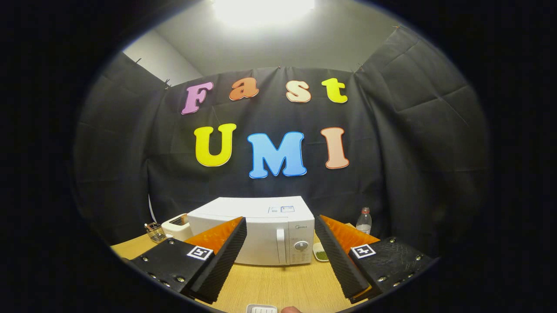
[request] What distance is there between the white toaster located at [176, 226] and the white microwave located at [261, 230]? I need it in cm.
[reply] about 34.8 cm
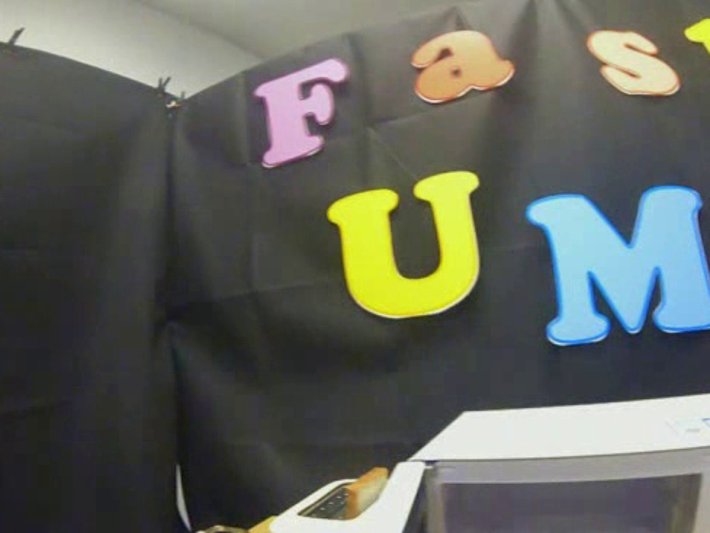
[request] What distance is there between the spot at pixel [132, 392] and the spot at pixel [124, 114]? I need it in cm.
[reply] about 82.4 cm
